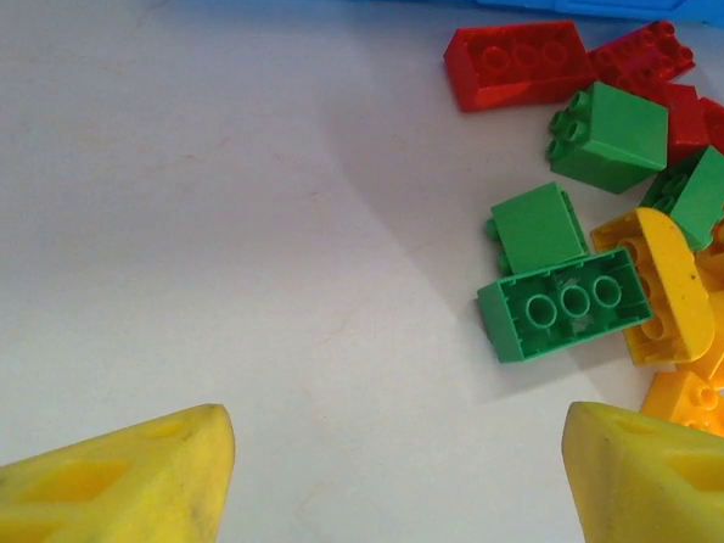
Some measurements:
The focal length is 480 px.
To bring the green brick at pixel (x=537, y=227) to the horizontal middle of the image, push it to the left.
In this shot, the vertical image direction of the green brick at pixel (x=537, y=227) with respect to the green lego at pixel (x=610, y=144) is down.
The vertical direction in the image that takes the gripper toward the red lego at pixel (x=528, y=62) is up.
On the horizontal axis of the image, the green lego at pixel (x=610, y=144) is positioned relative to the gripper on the right.
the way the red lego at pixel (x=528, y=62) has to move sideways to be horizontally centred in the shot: left.
